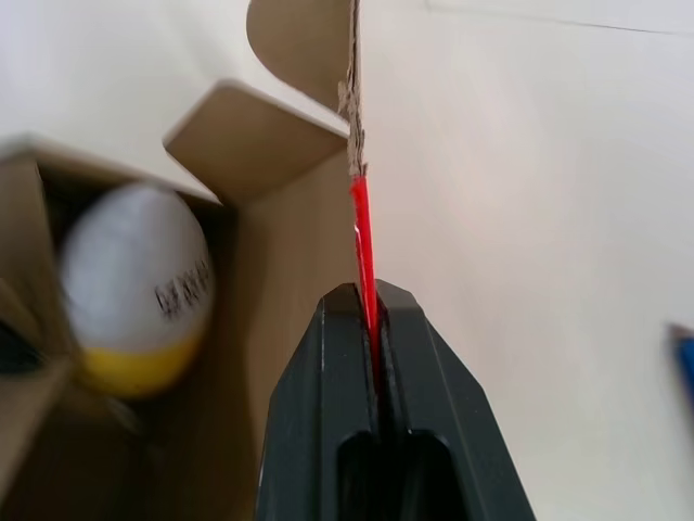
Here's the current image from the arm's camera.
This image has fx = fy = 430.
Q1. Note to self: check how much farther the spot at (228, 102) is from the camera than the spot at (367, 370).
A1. 7.9 centimeters

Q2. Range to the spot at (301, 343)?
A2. 6.8 centimeters

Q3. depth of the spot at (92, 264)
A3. 12.6 centimeters

